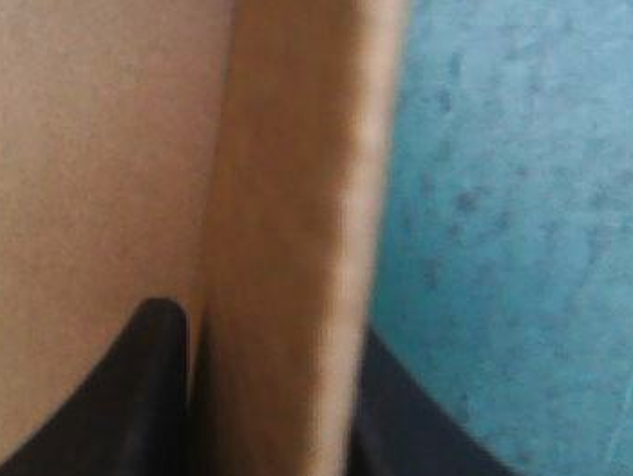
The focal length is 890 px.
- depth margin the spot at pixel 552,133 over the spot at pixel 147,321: 2.4 in
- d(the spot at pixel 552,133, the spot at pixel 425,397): 3.4 in
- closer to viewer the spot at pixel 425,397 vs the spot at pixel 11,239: the spot at pixel 425,397
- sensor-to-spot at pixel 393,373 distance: 4.0 in
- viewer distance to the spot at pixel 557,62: 6.6 in
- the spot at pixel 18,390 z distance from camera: 6.5 in
